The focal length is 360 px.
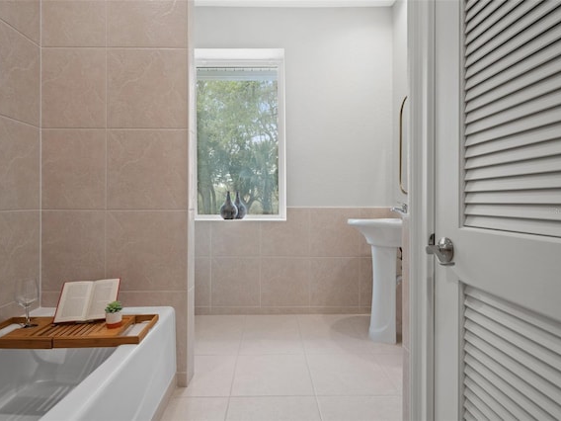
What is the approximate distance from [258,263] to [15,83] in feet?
7.05

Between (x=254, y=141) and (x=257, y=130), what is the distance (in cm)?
11

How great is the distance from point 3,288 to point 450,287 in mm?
1811

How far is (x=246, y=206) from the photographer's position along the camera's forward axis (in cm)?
345

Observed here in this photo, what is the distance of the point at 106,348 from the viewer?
144 cm

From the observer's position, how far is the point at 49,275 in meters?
1.87

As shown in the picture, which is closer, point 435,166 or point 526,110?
point 526,110

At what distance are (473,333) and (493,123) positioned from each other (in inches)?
20.3

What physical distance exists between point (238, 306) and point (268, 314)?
27cm

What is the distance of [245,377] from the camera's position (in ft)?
6.71

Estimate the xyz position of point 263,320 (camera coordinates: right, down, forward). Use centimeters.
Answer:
(-15, 93, 304)

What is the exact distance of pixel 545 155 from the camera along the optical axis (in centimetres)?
70

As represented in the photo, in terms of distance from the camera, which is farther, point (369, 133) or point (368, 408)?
point (369, 133)

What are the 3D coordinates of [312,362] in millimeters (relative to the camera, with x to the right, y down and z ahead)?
(197, 938, 2247)

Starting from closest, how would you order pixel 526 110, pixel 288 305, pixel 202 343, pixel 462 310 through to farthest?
pixel 526 110, pixel 462 310, pixel 202 343, pixel 288 305

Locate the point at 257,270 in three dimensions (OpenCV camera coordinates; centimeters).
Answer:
(-21, 53, 321)

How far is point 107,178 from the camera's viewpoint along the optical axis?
188 centimetres

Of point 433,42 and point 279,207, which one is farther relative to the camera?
point 279,207

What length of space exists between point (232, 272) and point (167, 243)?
1.35 meters

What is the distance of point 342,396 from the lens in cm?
185

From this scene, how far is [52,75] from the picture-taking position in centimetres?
184

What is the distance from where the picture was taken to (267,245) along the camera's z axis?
10.6 feet

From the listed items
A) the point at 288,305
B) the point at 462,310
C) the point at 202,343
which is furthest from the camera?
the point at 288,305
